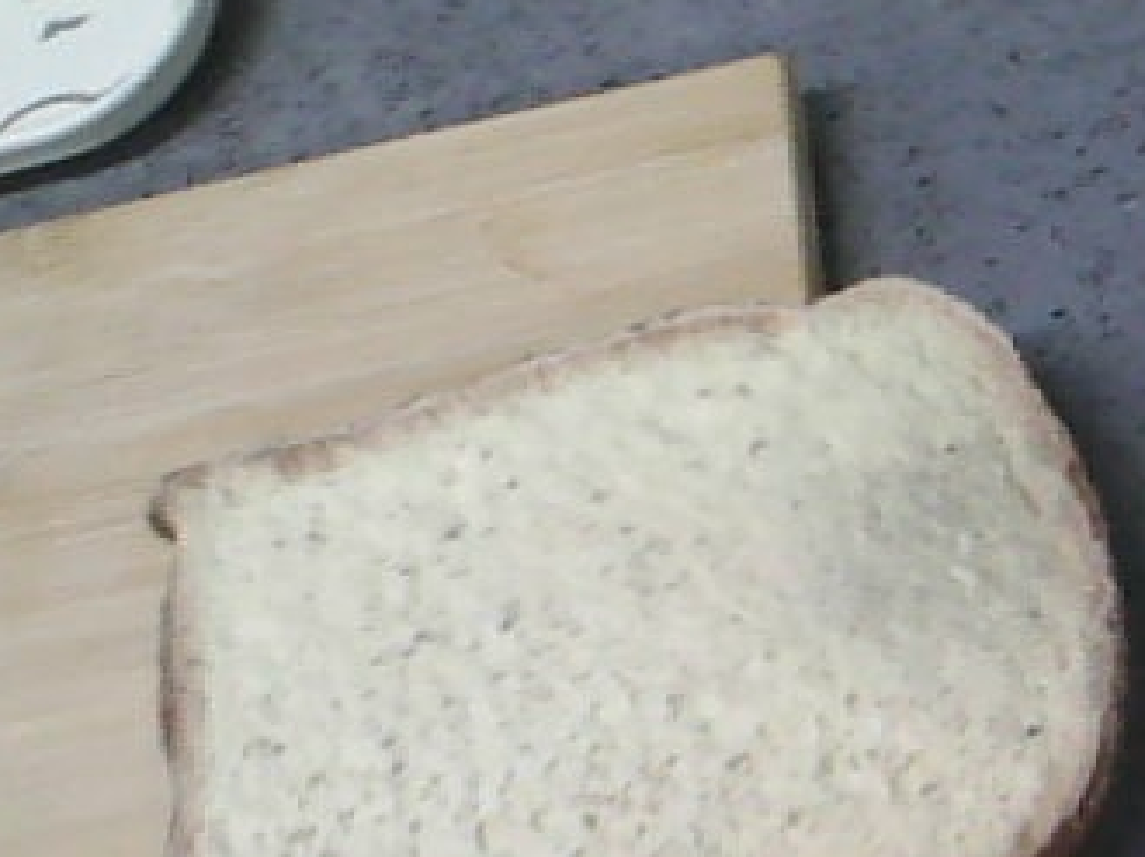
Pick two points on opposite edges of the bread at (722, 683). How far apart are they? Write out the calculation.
Physical size ≈ 13.5 cm
Endpoints: (173, 777), (1117, 617)
Size in pixels = √((1117 - 173)² + (777 - 617)²) = 957 px
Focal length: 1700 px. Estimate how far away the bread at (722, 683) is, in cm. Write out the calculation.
Depth = focal length × physical size / size in pixels = 1700 × 13.5 / 957 = 24.0 cm
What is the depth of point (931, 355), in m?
0.249
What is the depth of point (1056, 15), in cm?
31.8
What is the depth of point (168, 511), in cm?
26.8
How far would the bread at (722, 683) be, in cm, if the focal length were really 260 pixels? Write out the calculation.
Depth = focal length × physical size / size in pixels = 260 × 13.5 / 957 = 3.7 cm
